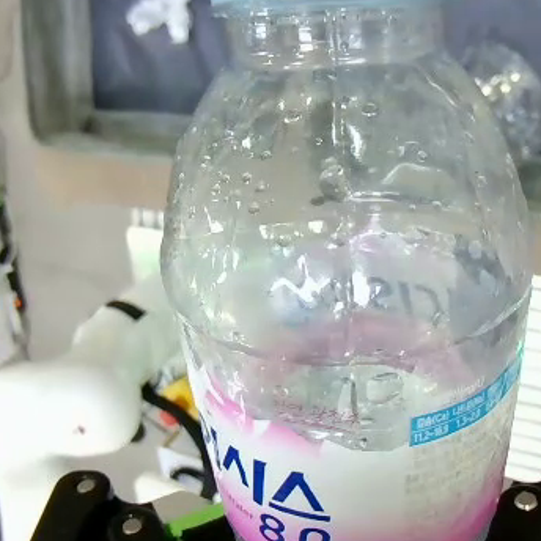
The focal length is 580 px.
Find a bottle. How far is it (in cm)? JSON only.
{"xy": [346, 244], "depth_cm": 7.4}
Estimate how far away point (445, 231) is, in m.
0.08
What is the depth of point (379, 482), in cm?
8.5
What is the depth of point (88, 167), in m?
0.69
